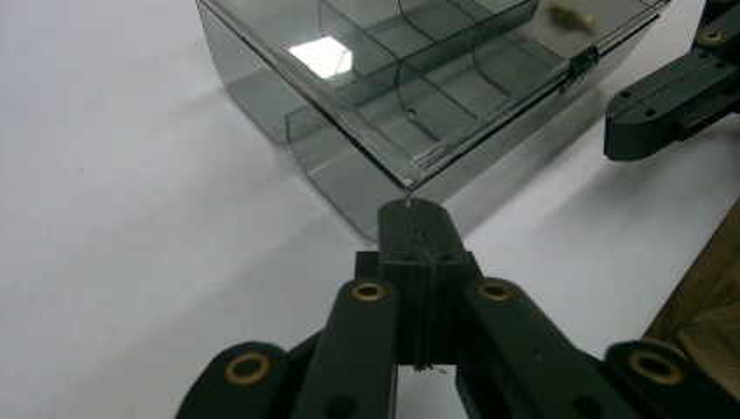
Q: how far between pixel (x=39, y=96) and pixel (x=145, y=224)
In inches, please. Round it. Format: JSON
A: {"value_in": 3}
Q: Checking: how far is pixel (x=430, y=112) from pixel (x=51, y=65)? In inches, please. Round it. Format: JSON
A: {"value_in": 7}
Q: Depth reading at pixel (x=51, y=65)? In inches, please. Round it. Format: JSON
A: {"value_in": 7}
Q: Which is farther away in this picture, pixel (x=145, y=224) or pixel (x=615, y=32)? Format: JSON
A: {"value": "pixel (x=615, y=32)"}
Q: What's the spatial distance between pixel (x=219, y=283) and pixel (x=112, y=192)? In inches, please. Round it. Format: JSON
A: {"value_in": 2}
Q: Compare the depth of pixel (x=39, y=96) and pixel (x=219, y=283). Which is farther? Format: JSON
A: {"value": "pixel (x=39, y=96)"}
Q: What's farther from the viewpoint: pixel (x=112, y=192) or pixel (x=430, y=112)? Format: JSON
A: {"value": "pixel (x=430, y=112)"}
